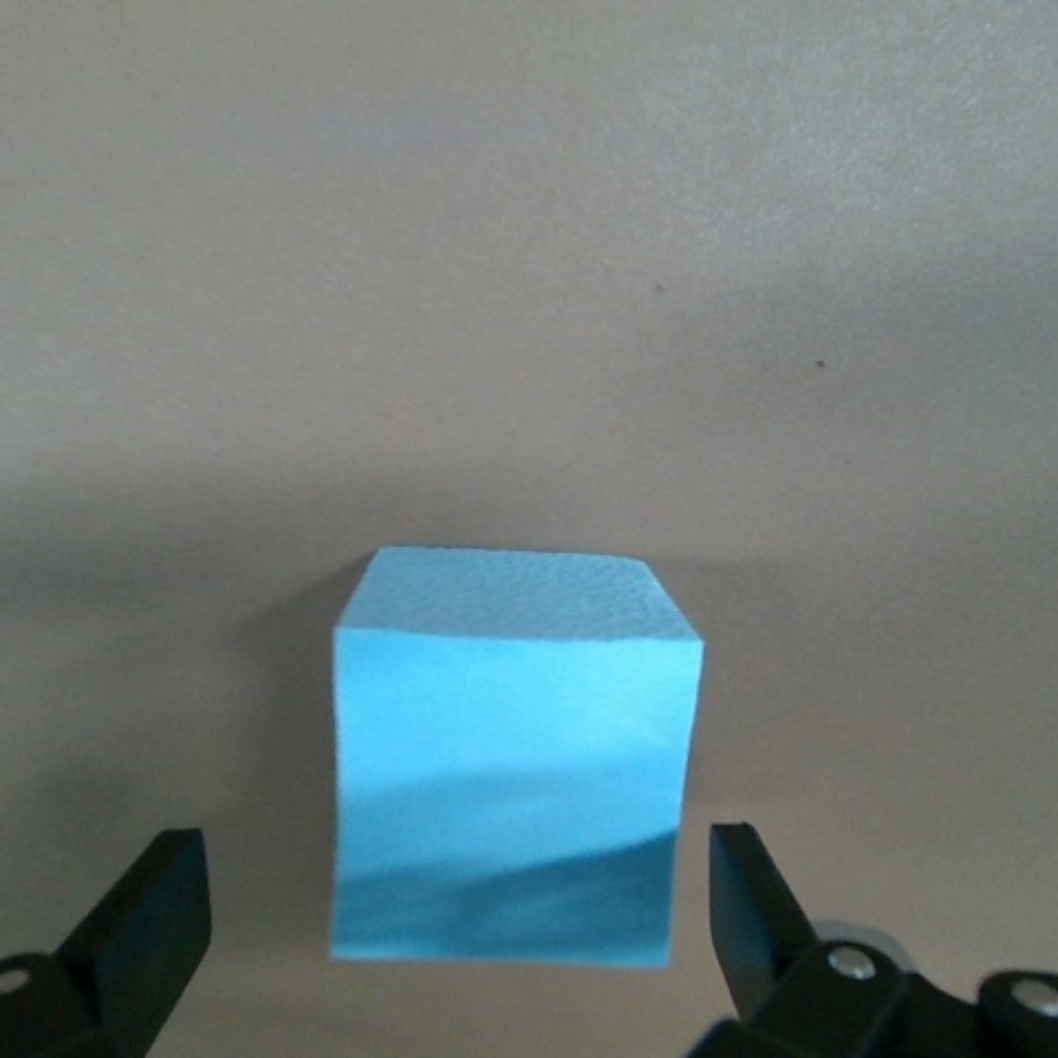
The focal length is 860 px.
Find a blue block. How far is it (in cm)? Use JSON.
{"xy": [512, 761], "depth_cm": 13.8}
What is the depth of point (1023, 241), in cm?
18.3
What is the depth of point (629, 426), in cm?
19.0
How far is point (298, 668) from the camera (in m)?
0.20
